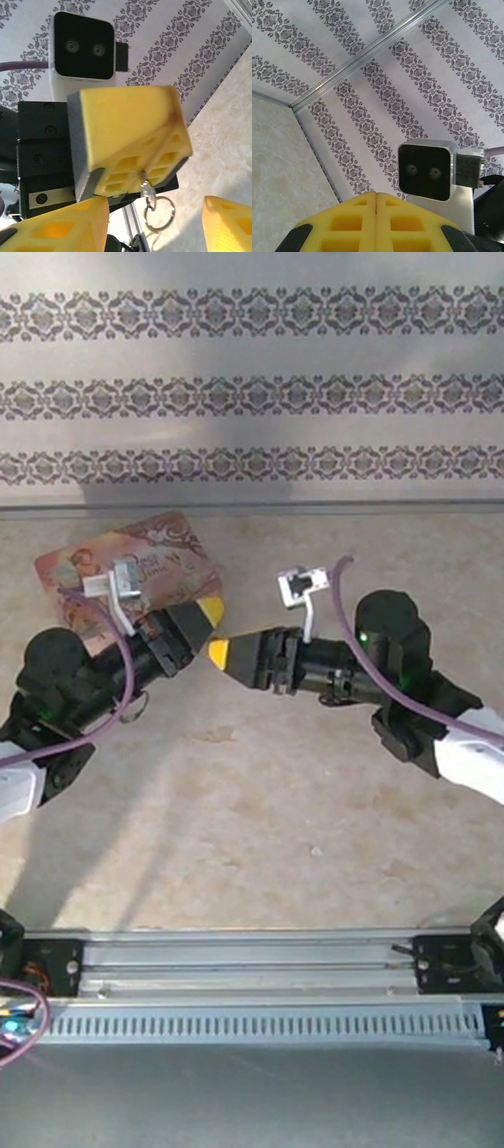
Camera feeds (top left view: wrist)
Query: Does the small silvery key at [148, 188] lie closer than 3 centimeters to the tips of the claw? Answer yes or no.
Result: Yes
